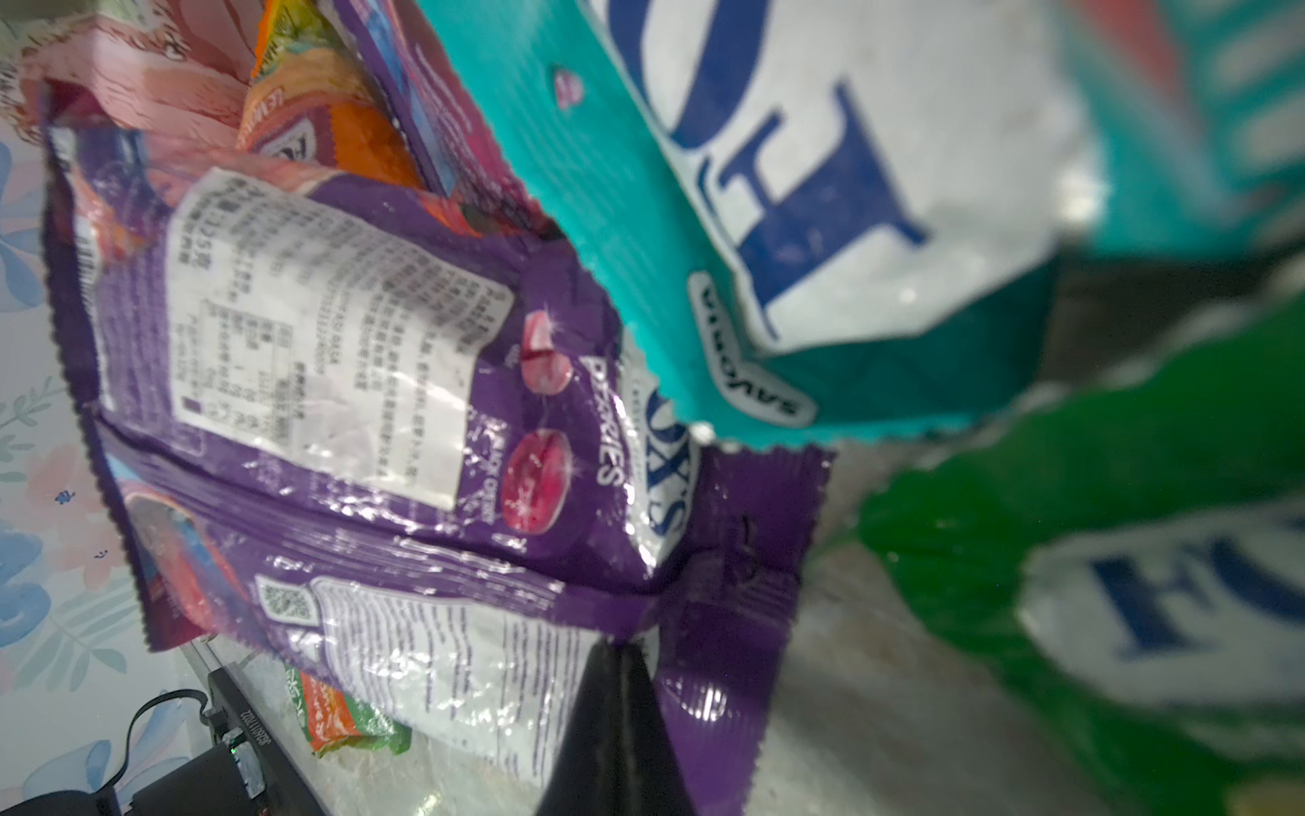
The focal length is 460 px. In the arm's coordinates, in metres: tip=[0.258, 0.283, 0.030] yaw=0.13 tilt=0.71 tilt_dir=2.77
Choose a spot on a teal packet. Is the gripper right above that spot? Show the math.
Teal packet: pixel (811, 211)
Spot straight below the gripper: (613, 670)
Offset right in the picture: about 0.041 m
Offset up in the picture: about 0.073 m
Picture right, in the arm's axes = (cos(yaw), sin(yaw)) = (cos(0.13), sin(0.13)) = (0.992, 0.130)
Picture up, in the arm's axes = (-sin(yaw), cos(yaw)) = (-0.130, 0.992)
Move = offset right * picture right + offset up * picture up = 0.041 * (0.992, 0.130) + 0.073 * (-0.130, 0.992) = (0.031, 0.078) m
Goal = tip + move = (0.258, 0.283) + (0.031, 0.078) = (0.289, 0.361) m
Length of the move = sqrt(0.031^2 + 0.078^2) = 0.084 m
Lined up (within 0.02 m)? 0.084 >= 0.02, so no
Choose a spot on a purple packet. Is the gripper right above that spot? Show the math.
Purple packet: pixel (396, 452)
Spot straight below the gripper: (613, 670)
Offset right in the picture: about -0.021 m
Offset up in the picture: about 0.045 m
Picture right, in the arm's axes = (cos(yaw), sin(yaw)) = (cos(0.13), sin(0.13)) = (0.992, 0.130)
Picture up, in the arm's axes = (-sin(yaw), cos(yaw)) = (-0.130, 0.992)
Move = offset right * picture right + offset up * picture up = -0.021 * (0.992, 0.130) + 0.045 * (-0.130, 0.992) = (-0.027, 0.042) m
Goal = tip + move = (0.258, 0.283) + (-0.027, 0.042) = (0.231, 0.325) m
Length of the move = sqrt((-0.027)^2 + 0.042^2) = 0.050 m
Lined up (within 0.02 m)? 0.050 >= 0.02, so no
